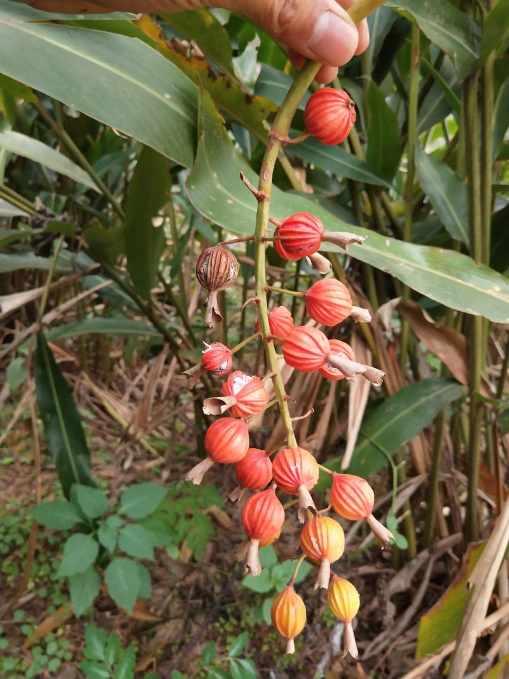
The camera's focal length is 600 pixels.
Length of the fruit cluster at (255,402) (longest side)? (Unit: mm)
About 195 mm
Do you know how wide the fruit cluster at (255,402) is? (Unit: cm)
About 6.2 cm
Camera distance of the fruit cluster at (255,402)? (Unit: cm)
About 20.9 cm
